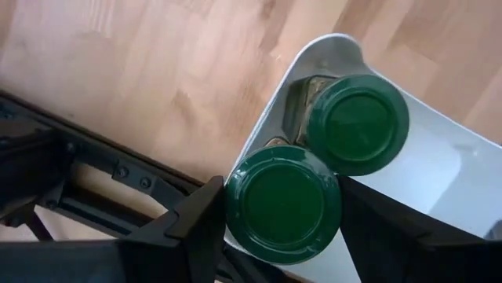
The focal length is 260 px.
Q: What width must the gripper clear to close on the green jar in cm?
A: 4.1
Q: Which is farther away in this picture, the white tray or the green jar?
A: white tray
